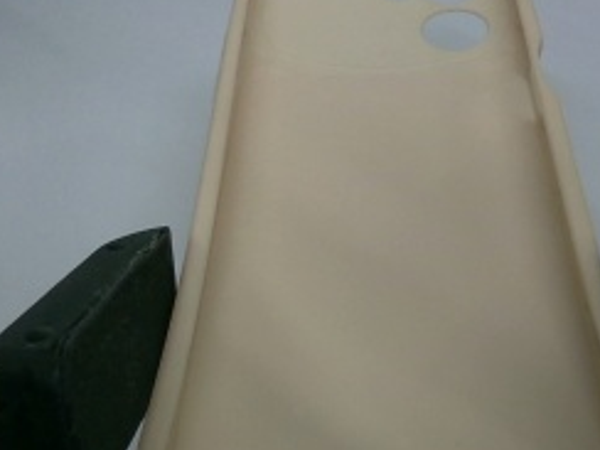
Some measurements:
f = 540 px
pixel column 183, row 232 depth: 7.0 in
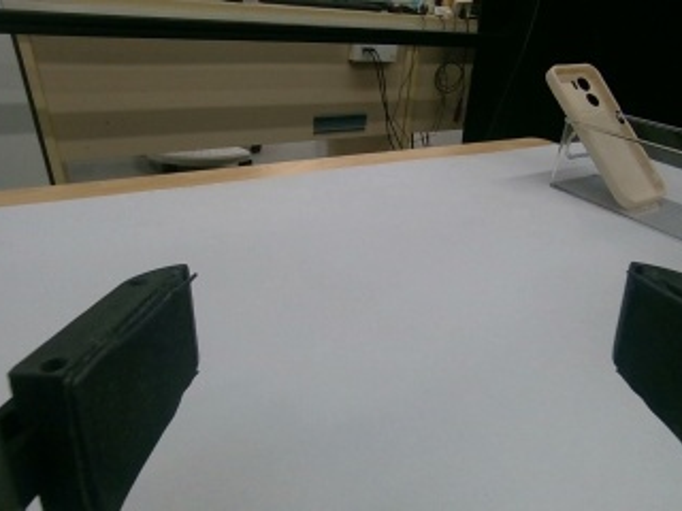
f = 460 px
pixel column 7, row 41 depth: 44.3 in
